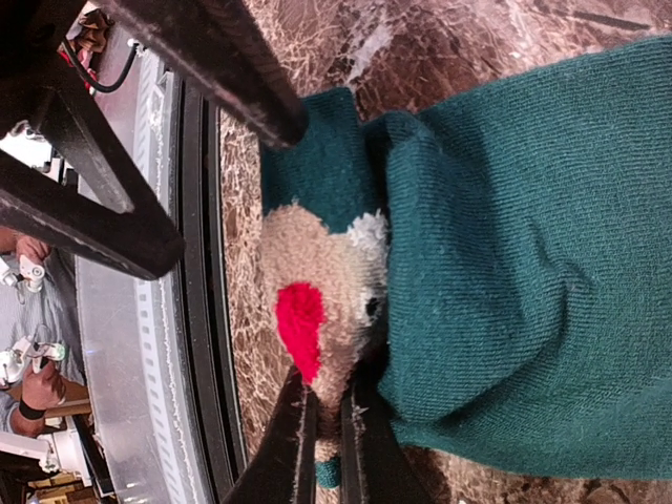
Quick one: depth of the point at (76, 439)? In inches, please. It's roughly 25.1in from the lens.
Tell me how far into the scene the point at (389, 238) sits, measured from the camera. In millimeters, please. It's 72mm away.
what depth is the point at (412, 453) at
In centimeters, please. 8.2cm, roughly.
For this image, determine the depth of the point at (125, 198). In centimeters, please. I'd say 7.1cm.
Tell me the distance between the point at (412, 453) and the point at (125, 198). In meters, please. The distance is about 0.093m.
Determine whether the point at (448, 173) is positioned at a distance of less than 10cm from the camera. yes
